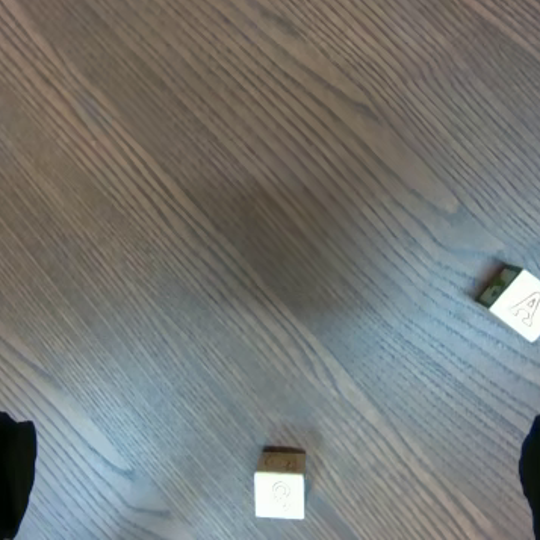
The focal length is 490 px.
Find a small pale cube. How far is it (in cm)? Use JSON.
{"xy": [279, 477], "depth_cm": 30.3}
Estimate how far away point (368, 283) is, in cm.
31.5
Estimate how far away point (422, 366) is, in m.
0.31
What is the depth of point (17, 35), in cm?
33.5
